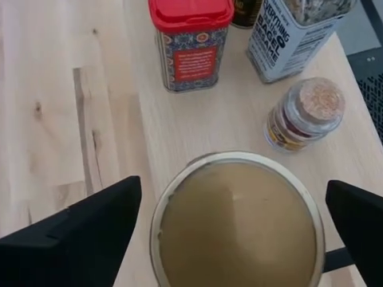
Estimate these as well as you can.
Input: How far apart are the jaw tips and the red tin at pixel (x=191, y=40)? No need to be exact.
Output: 4 in.
